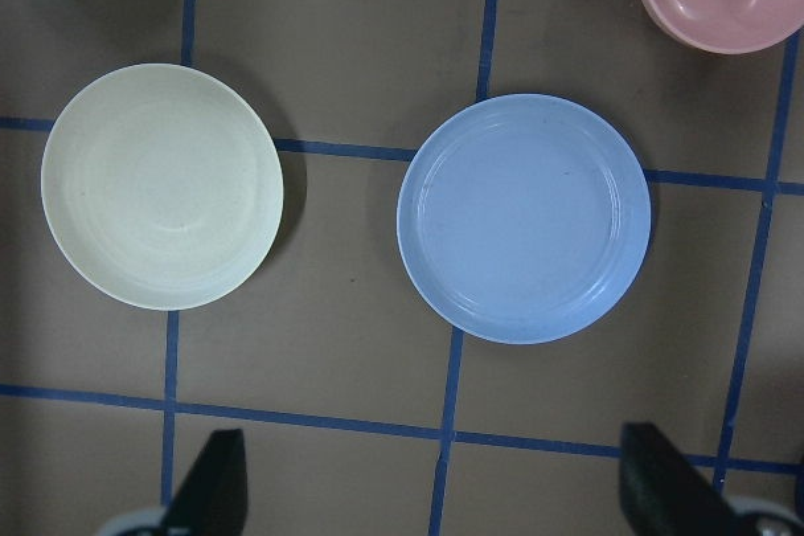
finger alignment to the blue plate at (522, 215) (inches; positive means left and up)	(-4.0, 1.1)
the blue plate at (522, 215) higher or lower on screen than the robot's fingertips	higher
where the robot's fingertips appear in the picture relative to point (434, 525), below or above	above
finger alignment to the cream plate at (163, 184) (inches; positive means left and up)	(7.8, 2.1)
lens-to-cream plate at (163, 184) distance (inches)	20.2
